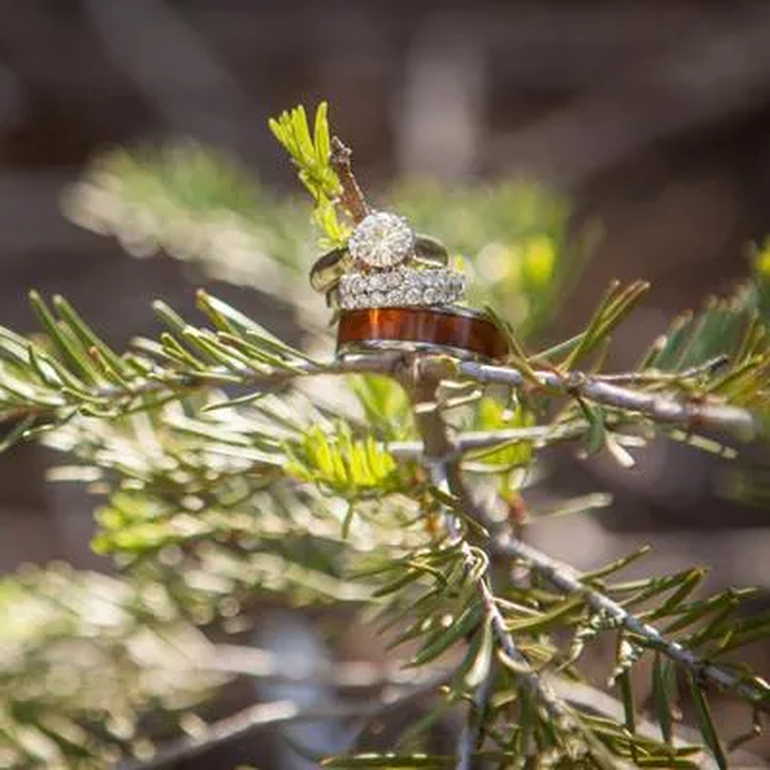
Estimate the distance that separates the diamond ring at pixel (401, 289) and the diamond solitaire stone at pixel (382, 239).
approximately 0.7 cm
Who's farther from the camera here, the diamond ring at pixel (401, 289) or point (95, 599)?
point (95, 599)
Camera-to-wooden ring at pixel (420, 332) range?
approximately 20.9 cm
What is the true 3D distance from point (95, 599) to the wooden ring at pixel (420, 332)?
approximately 9.0 cm
